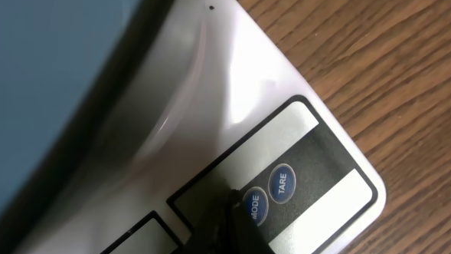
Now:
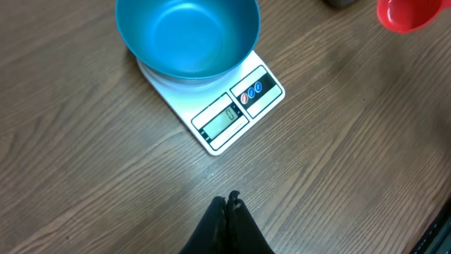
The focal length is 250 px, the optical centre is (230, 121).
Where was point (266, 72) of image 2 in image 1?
[319, 124]
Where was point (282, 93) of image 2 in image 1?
[378, 197]
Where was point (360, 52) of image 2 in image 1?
out of view
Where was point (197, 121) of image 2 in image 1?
out of view
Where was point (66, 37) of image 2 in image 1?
out of view
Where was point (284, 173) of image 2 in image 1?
out of view
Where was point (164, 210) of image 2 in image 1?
out of view
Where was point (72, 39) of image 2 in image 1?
out of view
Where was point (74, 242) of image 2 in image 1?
out of view
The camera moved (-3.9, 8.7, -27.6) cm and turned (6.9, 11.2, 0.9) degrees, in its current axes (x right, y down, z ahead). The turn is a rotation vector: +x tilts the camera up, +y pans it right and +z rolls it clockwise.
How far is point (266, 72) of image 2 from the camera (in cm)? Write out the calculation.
Match in image 1: (319, 124)
Lens distortion: small
With the camera's turn undone = (319, 124) rotated by (-6.9, -11.2, -0.9) degrees = (268, 153)
Parallax in y = 153 - 72 = 81 px
Pixels from centre = 153 - 121 = 32 px
Depth = (focal length * move down - pixels from centre * move ahead) / parallax = (250 * 8.7 - 32 * (-27.6)) / 81 = (2175 - (-883.2)) / 81 = 3058.2 / 81 = 37.8 cm
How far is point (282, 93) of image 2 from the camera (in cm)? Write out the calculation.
Match in image 1: (378, 197)
Lens distortion: small
With the camera's turn undone = (378, 197) rotated by (-6.9, -11.2, -0.9) degrees = (324, 221)
Parallax in y = 221 - 93 = 128 px
Pixels from centre = 221 - 121 = 100 px
Depth = (focal length * move down - pixels from centre * move ahead) / parallax = (250 * 8.7 - 100 * (-27.6)) / 128 = (2175 - (-2760)) / 128 = 4935 / 128 = 38.6 cm
